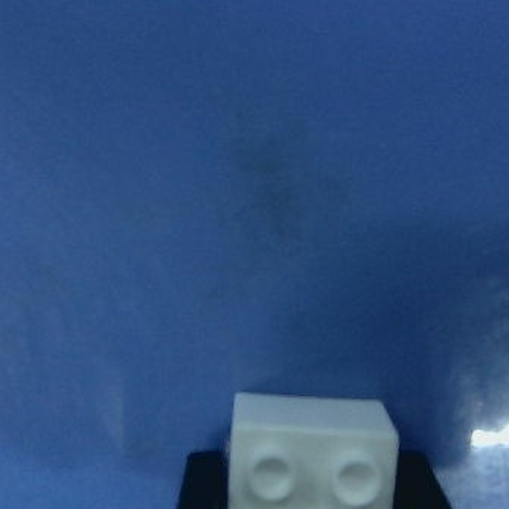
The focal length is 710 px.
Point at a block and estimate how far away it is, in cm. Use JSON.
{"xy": [313, 460], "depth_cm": 14.3}
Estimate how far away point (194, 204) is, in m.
0.158
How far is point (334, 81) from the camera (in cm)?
15.4
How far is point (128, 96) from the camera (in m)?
0.155
